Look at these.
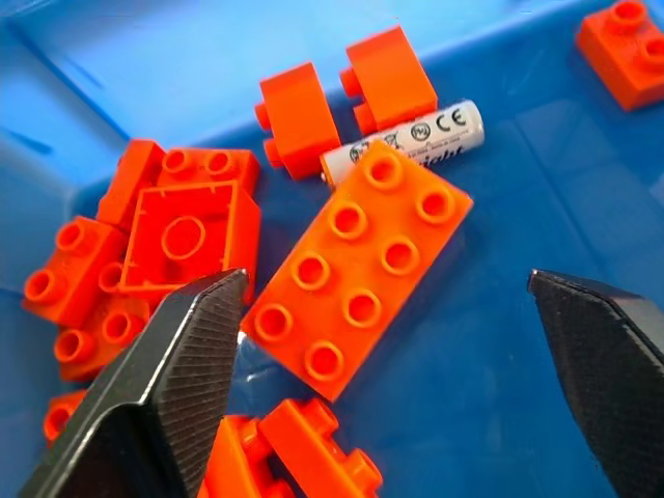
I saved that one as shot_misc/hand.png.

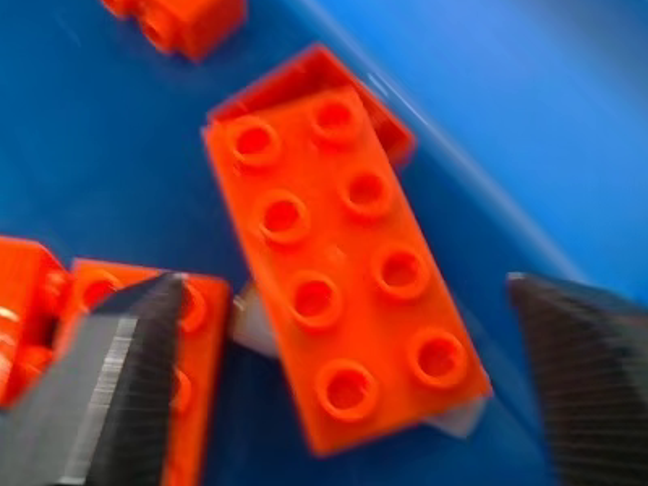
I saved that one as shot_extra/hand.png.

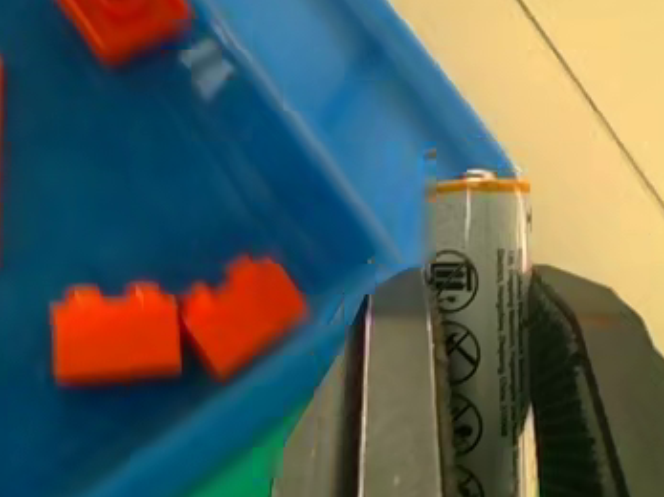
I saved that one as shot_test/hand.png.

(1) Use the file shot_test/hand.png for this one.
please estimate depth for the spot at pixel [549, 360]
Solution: 8.3 cm
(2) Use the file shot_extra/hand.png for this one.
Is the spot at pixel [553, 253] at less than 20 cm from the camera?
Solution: yes
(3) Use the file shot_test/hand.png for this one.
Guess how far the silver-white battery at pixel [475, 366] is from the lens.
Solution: 9.3 cm
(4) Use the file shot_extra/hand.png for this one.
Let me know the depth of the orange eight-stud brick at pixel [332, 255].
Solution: 11.1 cm
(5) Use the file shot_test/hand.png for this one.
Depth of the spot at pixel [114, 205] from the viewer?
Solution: 20.8 cm
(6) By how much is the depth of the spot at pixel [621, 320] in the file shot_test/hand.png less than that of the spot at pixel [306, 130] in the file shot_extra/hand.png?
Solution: 4.1 cm
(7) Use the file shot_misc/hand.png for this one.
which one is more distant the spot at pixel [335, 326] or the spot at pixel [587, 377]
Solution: the spot at pixel [335, 326]
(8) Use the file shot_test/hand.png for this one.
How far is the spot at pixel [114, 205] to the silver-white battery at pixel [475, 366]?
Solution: 14.1 cm
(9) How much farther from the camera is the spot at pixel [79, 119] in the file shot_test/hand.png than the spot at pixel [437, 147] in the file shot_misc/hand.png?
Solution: 8.8 cm
